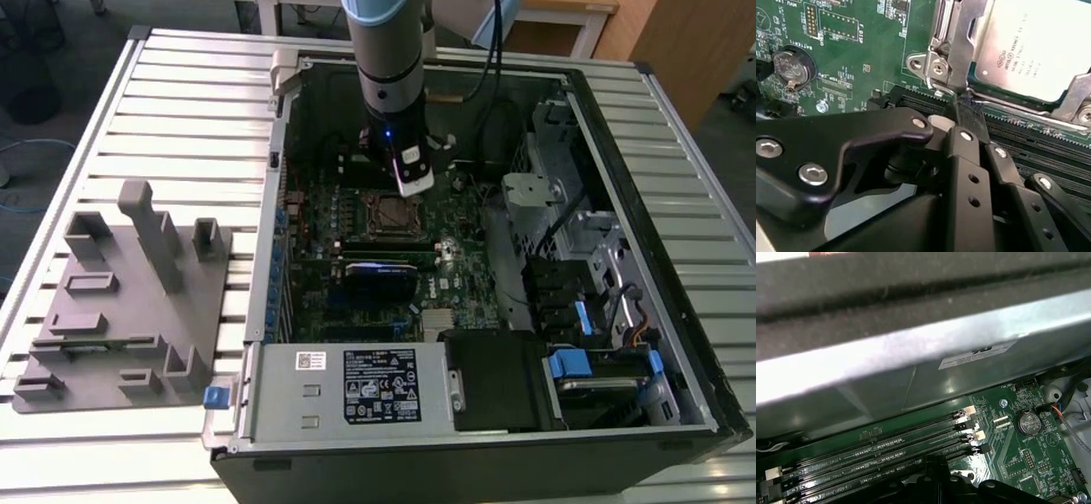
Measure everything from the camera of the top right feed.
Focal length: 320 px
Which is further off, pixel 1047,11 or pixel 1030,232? pixel 1047,11
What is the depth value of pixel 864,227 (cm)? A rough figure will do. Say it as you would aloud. seven centimetres
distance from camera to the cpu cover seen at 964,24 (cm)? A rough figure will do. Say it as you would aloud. thirteen centimetres
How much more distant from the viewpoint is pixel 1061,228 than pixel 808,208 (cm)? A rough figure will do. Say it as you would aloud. three centimetres
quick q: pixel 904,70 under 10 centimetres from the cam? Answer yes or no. no
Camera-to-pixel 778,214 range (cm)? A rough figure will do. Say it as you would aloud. seven centimetres
